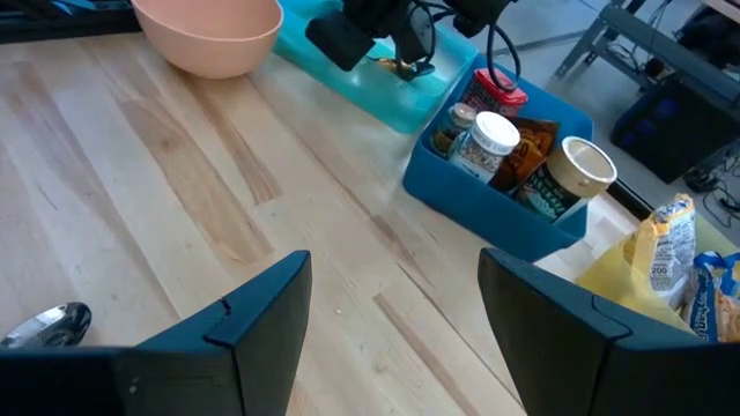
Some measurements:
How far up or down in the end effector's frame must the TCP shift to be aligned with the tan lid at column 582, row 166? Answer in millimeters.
down 35 mm
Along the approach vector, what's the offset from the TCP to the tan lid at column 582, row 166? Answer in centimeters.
roughly 25.0 cm
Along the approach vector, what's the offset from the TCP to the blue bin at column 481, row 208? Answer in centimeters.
roughly 25.5 cm
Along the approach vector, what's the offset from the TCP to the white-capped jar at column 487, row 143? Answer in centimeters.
roughly 23.6 cm
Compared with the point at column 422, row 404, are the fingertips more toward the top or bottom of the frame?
top
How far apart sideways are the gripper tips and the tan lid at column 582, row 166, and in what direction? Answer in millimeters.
right 191 mm
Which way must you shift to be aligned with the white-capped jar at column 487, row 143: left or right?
right
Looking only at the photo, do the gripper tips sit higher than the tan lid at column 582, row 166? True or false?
false
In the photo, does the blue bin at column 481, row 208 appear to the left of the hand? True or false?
false
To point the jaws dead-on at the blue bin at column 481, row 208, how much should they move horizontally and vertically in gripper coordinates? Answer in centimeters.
right 10.0 cm and down 7.9 cm
